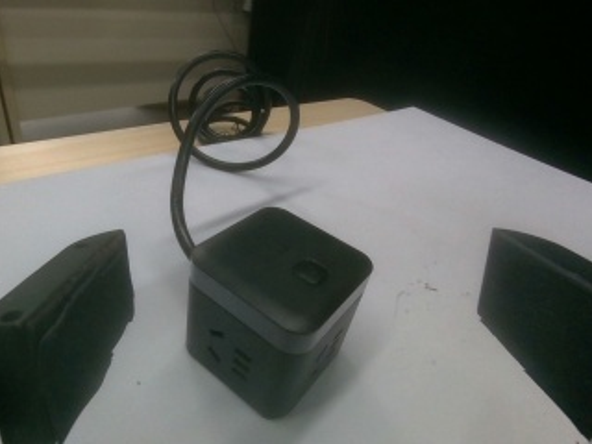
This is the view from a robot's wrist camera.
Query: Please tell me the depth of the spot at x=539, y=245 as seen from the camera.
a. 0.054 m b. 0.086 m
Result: b
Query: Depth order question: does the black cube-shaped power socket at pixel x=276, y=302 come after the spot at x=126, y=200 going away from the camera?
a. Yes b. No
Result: b
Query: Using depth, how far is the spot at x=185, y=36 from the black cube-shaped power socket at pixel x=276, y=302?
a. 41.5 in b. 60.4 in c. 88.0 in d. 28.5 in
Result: b
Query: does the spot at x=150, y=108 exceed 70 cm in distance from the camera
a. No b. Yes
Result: b
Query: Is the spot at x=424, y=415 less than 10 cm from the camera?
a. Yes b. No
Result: b
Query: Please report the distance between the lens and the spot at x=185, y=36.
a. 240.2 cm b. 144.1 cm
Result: b
